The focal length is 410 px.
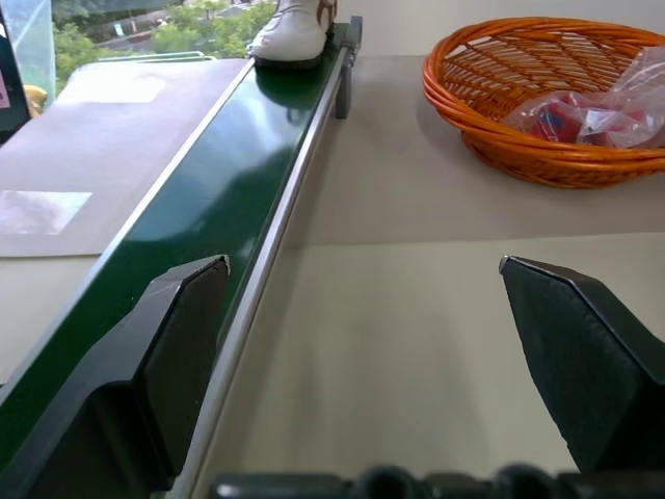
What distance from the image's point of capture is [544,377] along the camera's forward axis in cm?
8.5

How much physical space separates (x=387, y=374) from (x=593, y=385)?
16.8cm

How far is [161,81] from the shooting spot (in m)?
0.518

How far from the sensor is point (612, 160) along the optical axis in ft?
0.953

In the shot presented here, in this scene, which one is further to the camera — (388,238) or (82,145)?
(82,145)

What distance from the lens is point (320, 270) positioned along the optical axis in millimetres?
291

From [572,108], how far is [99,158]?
0.423m

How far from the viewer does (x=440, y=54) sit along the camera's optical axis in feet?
1.320

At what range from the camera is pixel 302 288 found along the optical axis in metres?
0.279

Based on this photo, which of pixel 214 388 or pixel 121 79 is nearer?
pixel 214 388

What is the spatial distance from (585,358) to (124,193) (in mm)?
361

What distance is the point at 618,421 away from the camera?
0.211ft

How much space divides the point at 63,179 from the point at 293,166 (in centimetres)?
24.0

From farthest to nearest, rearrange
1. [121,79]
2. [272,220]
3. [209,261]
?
[121,79] > [272,220] > [209,261]

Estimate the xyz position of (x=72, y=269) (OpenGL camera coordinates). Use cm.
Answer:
(-17.8, -1.4, -27.9)

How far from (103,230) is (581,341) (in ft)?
1.067

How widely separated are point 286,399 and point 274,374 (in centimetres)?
1.7

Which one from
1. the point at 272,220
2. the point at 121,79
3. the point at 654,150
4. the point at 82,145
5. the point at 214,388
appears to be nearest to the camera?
the point at 214,388

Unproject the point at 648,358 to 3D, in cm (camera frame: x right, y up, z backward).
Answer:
(4.9, -1.7, -6.2)

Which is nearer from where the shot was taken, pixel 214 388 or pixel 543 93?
pixel 214 388

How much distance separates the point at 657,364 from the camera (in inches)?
2.40

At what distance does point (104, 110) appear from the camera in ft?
1.536

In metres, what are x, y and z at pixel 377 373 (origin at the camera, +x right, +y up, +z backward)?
(0.026, -0.070, -0.231)
